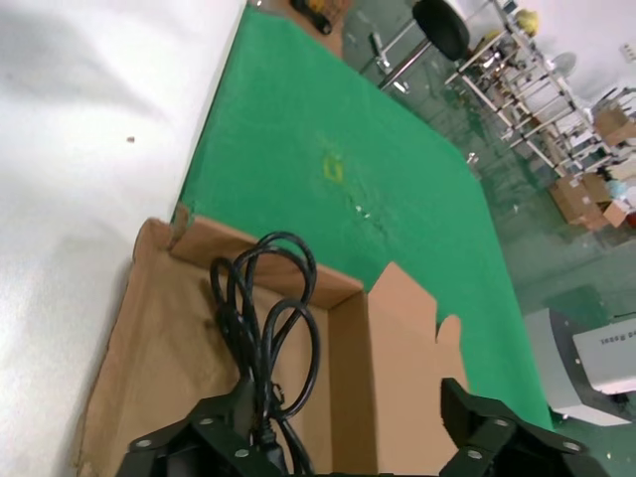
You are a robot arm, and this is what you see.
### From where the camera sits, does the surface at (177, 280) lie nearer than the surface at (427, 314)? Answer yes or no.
Yes.

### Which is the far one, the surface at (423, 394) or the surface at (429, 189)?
The surface at (429, 189).

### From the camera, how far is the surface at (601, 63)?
Approximately 443.2 cm.

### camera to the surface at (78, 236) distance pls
Approximately 28.9 cm.

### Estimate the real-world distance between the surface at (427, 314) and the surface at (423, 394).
Approximately 9.9 cm.

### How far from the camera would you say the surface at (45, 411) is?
Approximately 23.0 cm.

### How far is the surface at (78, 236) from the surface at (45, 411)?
Approximately 12.3 cm.

